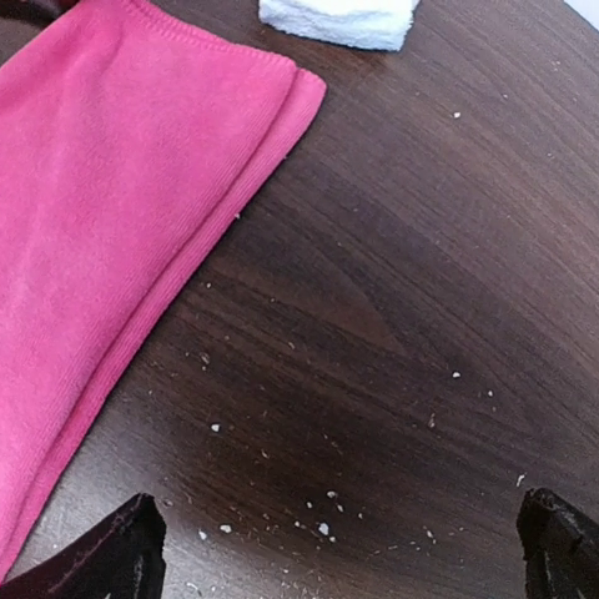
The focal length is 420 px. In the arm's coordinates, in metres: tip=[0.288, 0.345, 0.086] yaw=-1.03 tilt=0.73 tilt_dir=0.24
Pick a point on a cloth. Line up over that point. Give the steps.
Cloth: at (357, 24)
Where the gripper would land: (297, 481)
Gap right in the image: about 0.023 m
Gap up in the image: about 0.222 m
Image right, in the arm's axes = (cos(yaw), sin(yaw)) = (cos(-1.03), sin(-1.03)) = (0.515, -0.857)
Image up, in the arm's axes = (-sin(yaw), cos(yaw)) = (0.857, 0.515)
Move = gap right * image right + gap up * image up = 0.023 * (0.515, -0.857) + 0.222 * (0.857, 0.515) = (0.202, 0.095) m
Target = tip + move = (0.288, 0.345) + (0.202, 0.095) = (0.490, 0.440) m
Length of the move = sqrt(0.202^2 + 0.095^2) = 0.223 m
Lined up before moving (within 0.02 m)? 0.223 >= 0.02, so no
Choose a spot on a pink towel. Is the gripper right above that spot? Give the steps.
Pink towel: at (94, 171)
Where the gripper would land: (297, 481)
Gap right in the image: about -0.090 m
Gap up in the image: about 0.118 m
Image right, in the arm's axes = (cos(yaw), sin(yaw)) = (cos(-1.03), sin(-1.03)) = (0.515, -0.857)
Image up, in the arm's axes = (-sin(yaw), cos(yaw)) = (0.857, 0.515)
Move = gap right * image right + gap up * image up = -0.090 * (0.515, -0.857) + 0.118 * (0.857, 0.515) = (0.055, 0.138) m
Target = tip + move = (0.288, 0.345) + (0.055, 0.138) = (0.343, 0.483) m
Length of the move = sqrt(0.055^2 + 0.138^2) = 0.149 m
Lined up (within 0.02 m)? 0.149 >= 0.02, so no
